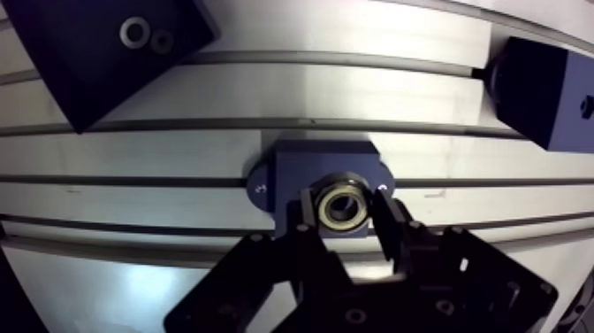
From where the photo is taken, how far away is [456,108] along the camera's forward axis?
0.247m

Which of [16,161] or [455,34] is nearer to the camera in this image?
[455,34]

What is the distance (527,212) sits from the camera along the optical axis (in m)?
0.298

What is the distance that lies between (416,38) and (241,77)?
0.434ft

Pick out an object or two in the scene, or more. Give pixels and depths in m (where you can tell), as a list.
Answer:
- dark blue flanged housing (292, 166): 0.238 m
- metal ring bearing (342, 203)
- dark blue tray (98, 54): 0.213 m

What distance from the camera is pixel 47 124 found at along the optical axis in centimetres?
24.8

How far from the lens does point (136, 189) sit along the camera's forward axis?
272mm

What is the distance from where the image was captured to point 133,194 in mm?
274

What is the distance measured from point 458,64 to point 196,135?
0.696 ft

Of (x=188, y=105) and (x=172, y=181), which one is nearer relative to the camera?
(x=188, y=105)

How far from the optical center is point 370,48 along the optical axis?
227 millimetres

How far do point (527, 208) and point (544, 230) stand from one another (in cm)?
6.2

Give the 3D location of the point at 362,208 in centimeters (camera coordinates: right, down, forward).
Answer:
(4.2, 2.1, 17.7)

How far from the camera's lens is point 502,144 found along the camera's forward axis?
0.864 feet

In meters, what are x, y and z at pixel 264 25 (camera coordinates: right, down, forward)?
(-0.013, -0.100, 0.219)

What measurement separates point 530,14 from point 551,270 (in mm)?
321

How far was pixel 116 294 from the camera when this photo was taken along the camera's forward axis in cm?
31.0
